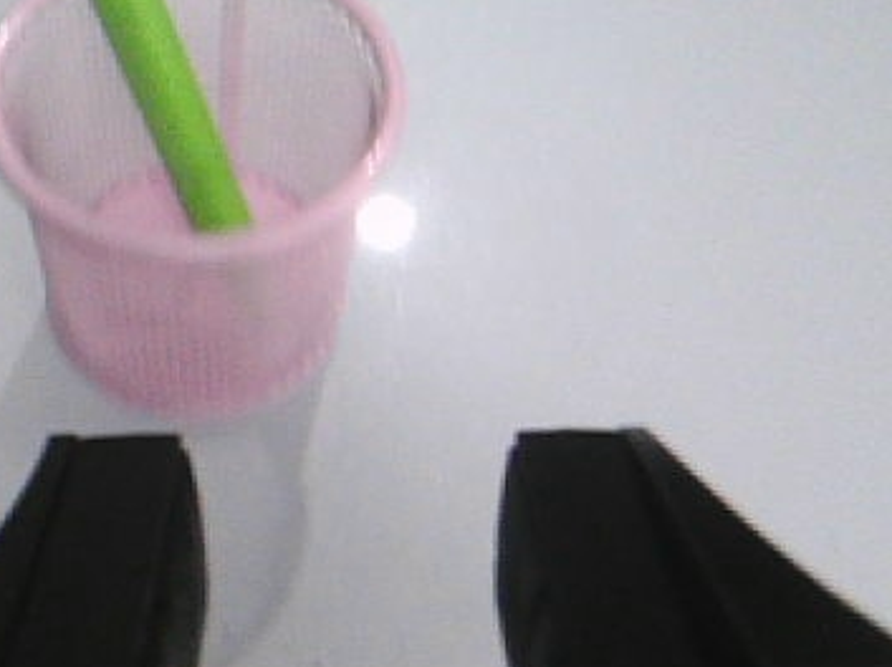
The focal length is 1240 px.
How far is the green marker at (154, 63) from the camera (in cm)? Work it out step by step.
Real size: about 1.5 cm
Edges: (126, 76), (186, 50)
Size in the image = sqrt((186 - 126)^2 + (76 - 50)^2) = 65 px
Depth = focal length * real size / size in the image = 1240 * 1.5 / 65 = 28.6 cm
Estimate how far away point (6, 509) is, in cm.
31.0
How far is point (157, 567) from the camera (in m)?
0.094
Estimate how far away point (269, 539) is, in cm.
31.1
